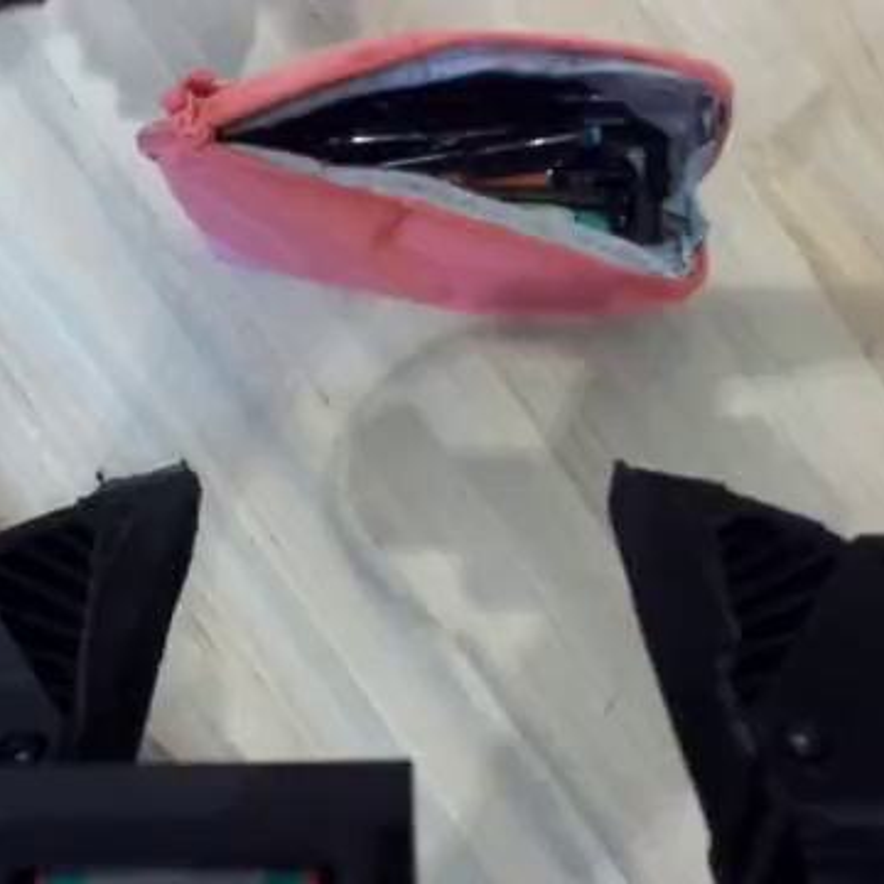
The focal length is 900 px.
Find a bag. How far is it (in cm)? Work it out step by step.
Location: (384, 222)
Opposite edges: (142, 151), (699, 184)
Size in the image = sqrt((699 - 142)**2 + (184 - 151)**2) = 558 px
Real size ~ 21.7 cm
Distance = focal length * real size / size in the image = 900 * 21.7 / 558 = 35.0 cm
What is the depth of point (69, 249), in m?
0.434
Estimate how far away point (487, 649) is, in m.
0.438
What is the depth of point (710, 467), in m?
0.407
